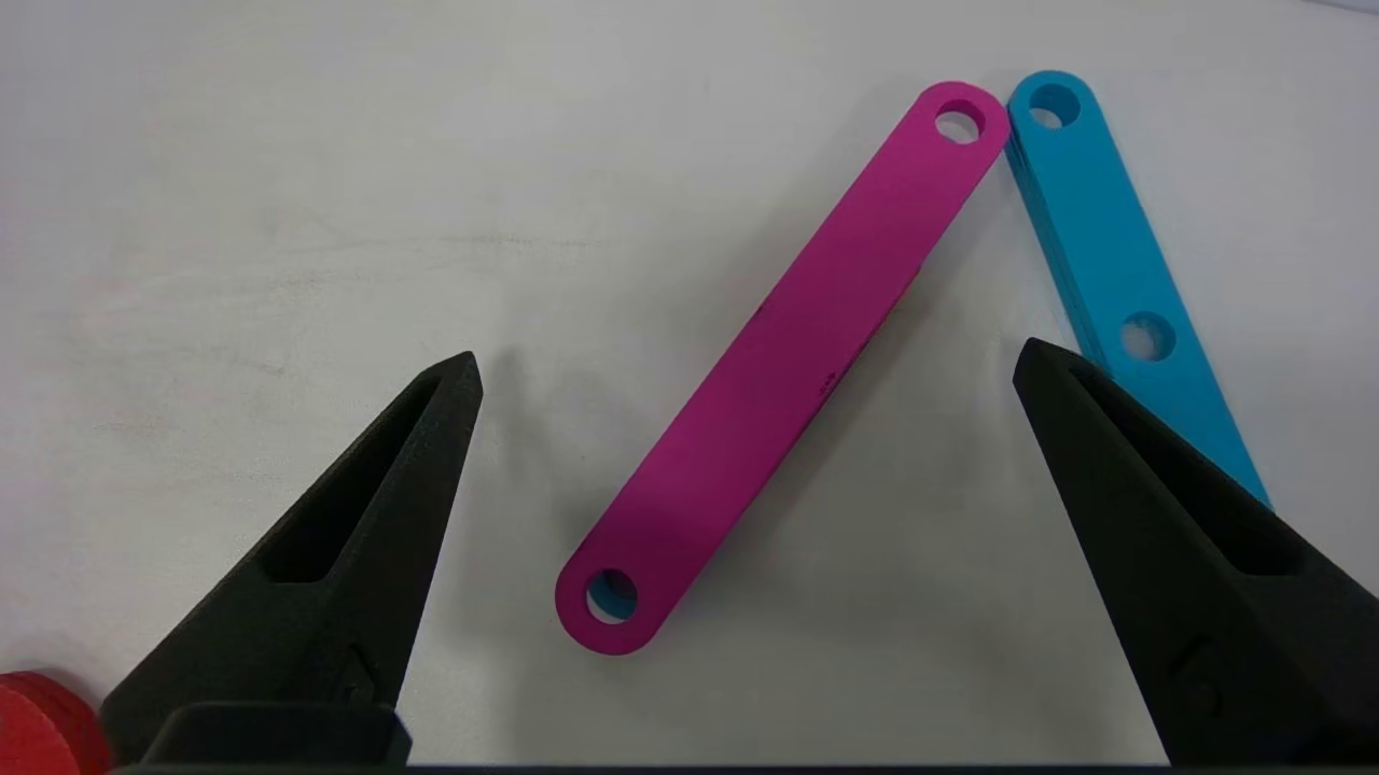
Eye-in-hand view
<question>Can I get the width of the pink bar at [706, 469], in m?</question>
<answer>0.019 meters</answer>
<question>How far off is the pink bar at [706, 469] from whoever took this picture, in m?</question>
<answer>0.123 meters</answer>
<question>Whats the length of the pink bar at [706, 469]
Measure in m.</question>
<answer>0.130 meters</answer>
